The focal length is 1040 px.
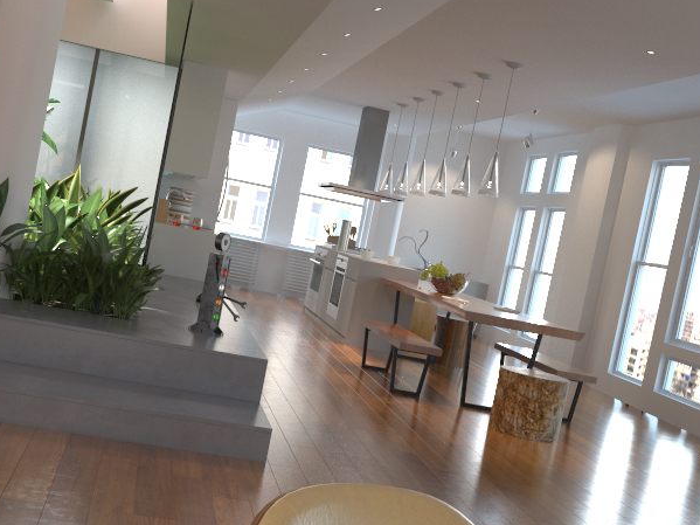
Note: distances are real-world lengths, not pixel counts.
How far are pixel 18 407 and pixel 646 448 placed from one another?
451cm

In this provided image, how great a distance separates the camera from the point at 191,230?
934 centimetres

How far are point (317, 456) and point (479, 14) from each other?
2987 mm

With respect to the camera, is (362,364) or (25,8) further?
(362,364)

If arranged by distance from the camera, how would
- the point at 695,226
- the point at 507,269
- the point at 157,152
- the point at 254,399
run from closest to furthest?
the point at 254,399, the point at 695,226, the point at 157,152, the point at 507,269

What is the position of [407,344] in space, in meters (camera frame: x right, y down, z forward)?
(0.40, 0.57, 7.26)

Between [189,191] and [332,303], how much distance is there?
192cm

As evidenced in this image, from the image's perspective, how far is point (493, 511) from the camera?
451cm

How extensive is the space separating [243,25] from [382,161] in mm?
7924

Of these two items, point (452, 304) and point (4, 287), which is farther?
point (452, 304)

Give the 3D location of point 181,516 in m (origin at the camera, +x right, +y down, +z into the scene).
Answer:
(-0.58, 0.88, 3.57)

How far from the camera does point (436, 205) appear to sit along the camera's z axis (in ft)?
47.3

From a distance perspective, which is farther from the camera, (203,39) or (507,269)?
(507,269)

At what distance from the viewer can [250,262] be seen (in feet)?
47.7

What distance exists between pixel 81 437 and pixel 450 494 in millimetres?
1651

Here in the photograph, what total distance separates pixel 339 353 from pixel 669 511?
4279 millimetres

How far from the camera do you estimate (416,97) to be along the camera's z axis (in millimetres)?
10482

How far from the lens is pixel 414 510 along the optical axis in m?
1.46

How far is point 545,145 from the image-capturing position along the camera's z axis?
43.0 ft

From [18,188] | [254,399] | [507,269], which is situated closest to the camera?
[254,399]

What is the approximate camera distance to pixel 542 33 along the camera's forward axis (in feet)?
21.4

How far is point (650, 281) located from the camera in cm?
985

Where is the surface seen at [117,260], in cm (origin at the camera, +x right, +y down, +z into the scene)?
(-126, -1, 562)
